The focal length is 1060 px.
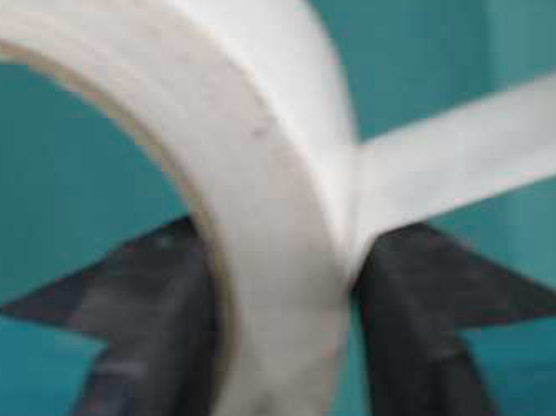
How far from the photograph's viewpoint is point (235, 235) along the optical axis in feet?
0.414

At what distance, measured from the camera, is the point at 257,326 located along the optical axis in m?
0.132

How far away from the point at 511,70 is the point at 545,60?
0.011m

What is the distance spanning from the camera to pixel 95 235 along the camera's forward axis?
0.338m

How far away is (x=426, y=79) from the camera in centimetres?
33.7

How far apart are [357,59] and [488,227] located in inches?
2.68

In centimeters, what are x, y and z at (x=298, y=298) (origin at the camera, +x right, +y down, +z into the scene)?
(0.3, 1.1, 13.0)

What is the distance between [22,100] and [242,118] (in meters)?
0.231

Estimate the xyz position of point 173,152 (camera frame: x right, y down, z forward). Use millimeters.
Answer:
(-12, -6, 122)

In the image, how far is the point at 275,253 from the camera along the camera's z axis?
127mm

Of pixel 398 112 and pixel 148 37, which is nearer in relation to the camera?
pixel 148 37

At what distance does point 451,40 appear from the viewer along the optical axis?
337 millimetres

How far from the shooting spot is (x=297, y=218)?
12.5 cm

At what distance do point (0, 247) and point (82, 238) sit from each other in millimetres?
27

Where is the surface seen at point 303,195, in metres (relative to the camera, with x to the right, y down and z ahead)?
(0.003, -0.001, 0.123)

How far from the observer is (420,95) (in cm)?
33.8

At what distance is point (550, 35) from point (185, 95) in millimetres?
242

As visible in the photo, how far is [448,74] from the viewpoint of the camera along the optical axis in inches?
13.28

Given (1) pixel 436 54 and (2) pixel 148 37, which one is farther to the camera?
(1) pixel 436 54

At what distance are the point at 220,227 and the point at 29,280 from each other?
8.90 inches
